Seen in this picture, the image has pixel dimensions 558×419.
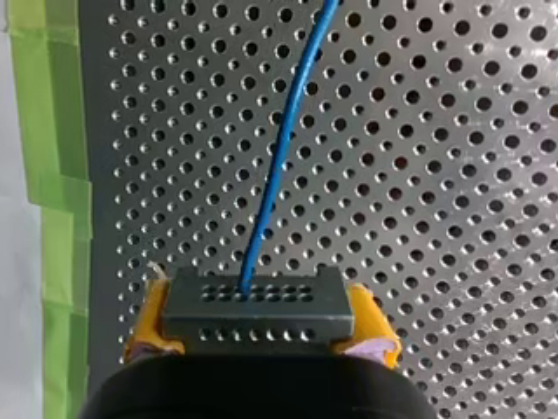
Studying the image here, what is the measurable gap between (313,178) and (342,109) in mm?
49

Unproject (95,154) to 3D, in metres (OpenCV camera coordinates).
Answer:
(-0.130, -0.039, 0.367)

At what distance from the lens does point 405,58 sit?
315mm

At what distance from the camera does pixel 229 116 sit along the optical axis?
1.124 ft

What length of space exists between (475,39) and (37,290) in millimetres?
363

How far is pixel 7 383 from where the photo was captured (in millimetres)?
461

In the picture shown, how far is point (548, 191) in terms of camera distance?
12.86 inches

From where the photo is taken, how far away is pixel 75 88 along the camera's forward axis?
35.3 centimetres

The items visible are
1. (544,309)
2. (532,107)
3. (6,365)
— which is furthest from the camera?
(6,365)

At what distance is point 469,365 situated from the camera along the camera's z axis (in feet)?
1.224

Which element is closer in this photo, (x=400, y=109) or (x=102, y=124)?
(x=400, y=109)

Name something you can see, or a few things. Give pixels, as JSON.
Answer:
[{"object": "blue cable", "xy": [285, 149]}, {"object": "dark grey connector", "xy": [257, 297]}]

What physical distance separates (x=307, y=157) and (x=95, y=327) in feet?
0.733

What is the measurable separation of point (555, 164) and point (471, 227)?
0.059m

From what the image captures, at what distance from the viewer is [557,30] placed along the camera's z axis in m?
0.298

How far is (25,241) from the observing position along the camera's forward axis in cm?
40.4

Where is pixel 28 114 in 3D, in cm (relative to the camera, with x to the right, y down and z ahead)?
(-17.7, -6.7, 36.5)

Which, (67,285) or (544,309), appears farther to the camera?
(67,285)
